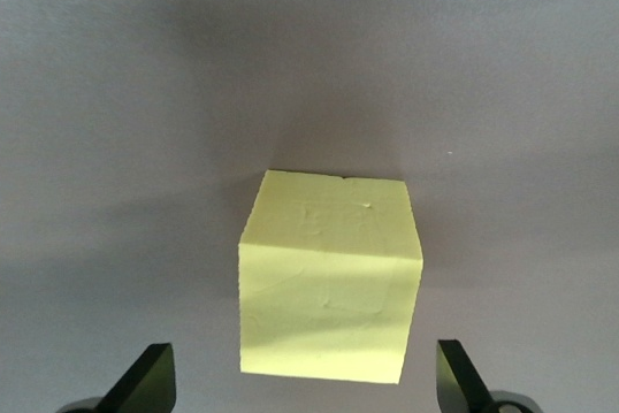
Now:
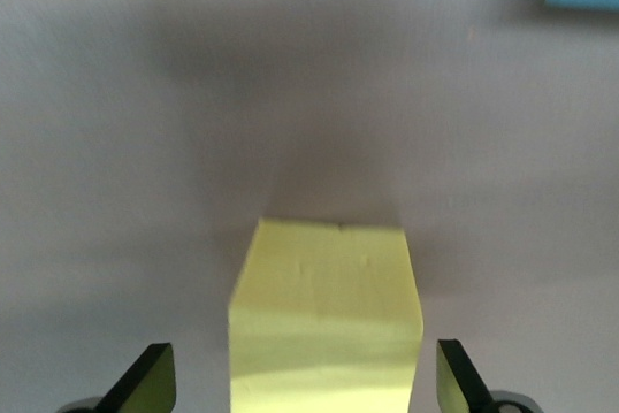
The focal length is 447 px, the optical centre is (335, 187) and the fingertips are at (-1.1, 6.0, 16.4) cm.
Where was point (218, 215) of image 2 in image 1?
[225, 168]
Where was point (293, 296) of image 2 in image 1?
[300, 235]
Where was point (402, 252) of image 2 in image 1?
[403, 197]
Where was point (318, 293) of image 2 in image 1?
[323, 232]
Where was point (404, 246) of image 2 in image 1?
[405, 193]
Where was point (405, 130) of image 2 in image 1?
[407, 85]
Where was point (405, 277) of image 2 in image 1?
[406, 218]
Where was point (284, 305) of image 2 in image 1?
[291, 242]
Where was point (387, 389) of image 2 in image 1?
[387, 322]
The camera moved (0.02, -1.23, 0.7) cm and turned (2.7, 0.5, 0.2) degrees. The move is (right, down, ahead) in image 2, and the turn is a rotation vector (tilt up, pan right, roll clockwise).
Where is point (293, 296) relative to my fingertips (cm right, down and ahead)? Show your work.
In image 1: (300, 235)
Lens distortion: small
With the camera's turn undone = (300, 235) rotated by (-2.7, -0.5, -0.2) degrees = (296, 257)
Parallax in y = 257 - 296 = -39 px
Pixels from centre = 257 - 187 = 70 px
Depth = (focal length × move down - pixels from centre × move ahead) / parallax = (447 × (-1.23) - 70 × 0.7) / (-39) = (-549.81 - 49) / (-39) = -598.81 / (-39) = 15.4 cm
Right of the camera = (x - centre x) × depth / focal length = (293 - 335) × 15.4 / 447 = -1.4 cm
Down from the camera = (y - centre y) × depth / focal length = (296 - 187) × 15.4 / 447 = 3.8 cm
Offset = (right, down, depth) - fingertips = (-1.4, 3.8, 15.4) - (-1.1, 6.0, 16.4) = (-0.3, -2.2, -1.0) cm
If I closed now, would that point be between the fingertips? no
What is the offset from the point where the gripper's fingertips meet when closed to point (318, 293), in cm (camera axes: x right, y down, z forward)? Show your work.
In image 1: (323, 232)
Lens distortion: small
With the camera's turn undone = (323, 232) rotated by (-2.7, -0.5, -0.2) degrees = (319, 253)
Parallax in y = 253 - 293 = -40 px
Pixels from centre = 253 - 187 = 66 px
Depth = (focal length × move down - pixels from centre × move ahead) / parallax = (447 × (-1.23) - 66 × 0.7) / (-40) = (-549.81 - 46.2) / (-40) = -596.01 / (-40) = 14.9 cm
Right of the camera = (x - centre x) × depth / focal length = (318 - 335) × 14.9 / 447 = -0.6 cm
Down from the camera = (y - centre y) × depth / focal length = (293 - 187) × 14.9 / 447 = 3.5 cm
Offset = (right, down, depth) - fingertips = (-0.6, 3.5, 14.9) - (-1.1, 6.0, 16.4) = (0.5, -2.5, -1.5) cm
If I closed now, would that point be between the fingertips? no
